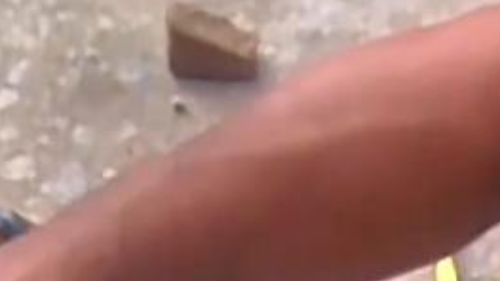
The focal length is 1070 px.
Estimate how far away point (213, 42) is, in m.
0.989
